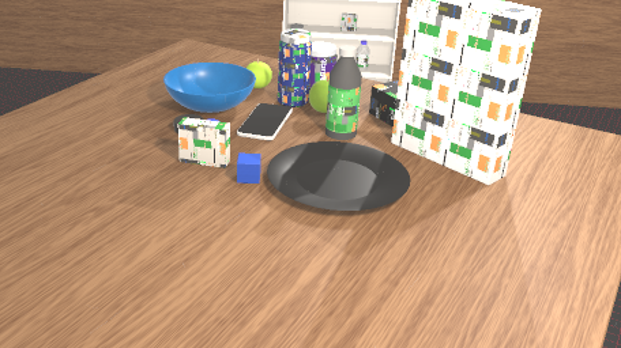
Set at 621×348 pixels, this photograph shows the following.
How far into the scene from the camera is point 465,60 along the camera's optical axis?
3.686ft

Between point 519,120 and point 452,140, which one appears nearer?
point 452,140

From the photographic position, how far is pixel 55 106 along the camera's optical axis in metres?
1.366

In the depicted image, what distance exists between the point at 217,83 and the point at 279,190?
18.40 inches

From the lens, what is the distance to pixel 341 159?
121.5 centimetres

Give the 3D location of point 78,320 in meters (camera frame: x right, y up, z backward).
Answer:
(-0.287, -0.181, -0.815)

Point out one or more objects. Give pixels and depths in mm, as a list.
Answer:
- box [204,142]: 1154 mm
- phone [264,121]: 1331 mm
- cube [248,167]: 1117 mm

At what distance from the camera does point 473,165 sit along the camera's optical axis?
1.179 m

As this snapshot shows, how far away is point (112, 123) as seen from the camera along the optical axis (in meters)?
1.310

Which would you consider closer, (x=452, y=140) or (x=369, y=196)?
(x=369, y=196)

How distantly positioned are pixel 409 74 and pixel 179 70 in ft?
1.665

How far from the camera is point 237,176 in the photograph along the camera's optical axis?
3.687 feet

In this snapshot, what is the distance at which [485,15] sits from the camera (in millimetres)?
1072

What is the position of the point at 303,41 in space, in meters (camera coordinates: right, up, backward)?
(-0.016, 0.266, -1.350)

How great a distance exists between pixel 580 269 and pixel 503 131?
25.9cm

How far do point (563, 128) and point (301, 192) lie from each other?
59.9 cm

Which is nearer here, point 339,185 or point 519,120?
point 339,185

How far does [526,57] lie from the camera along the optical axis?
3.570 ft
